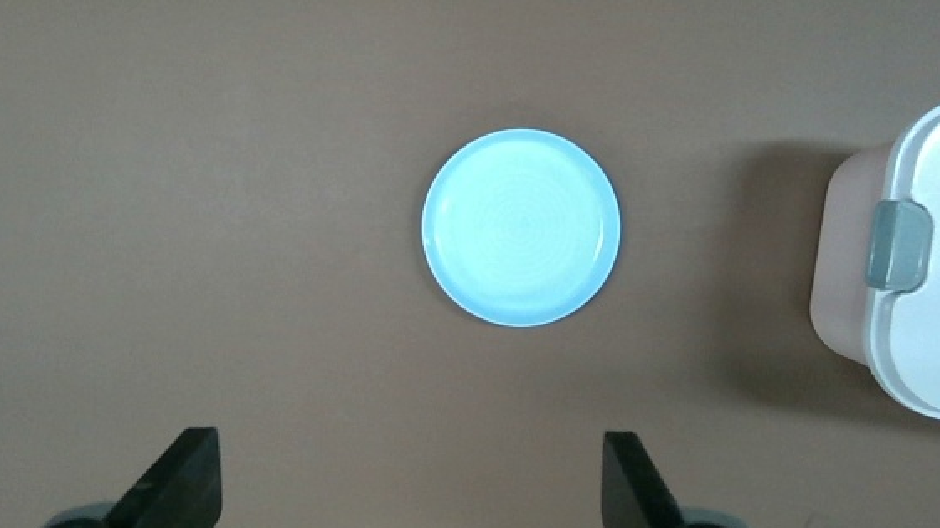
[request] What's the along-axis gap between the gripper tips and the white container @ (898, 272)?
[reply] 301 mm
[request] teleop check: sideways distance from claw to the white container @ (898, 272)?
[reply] right: 332 mm
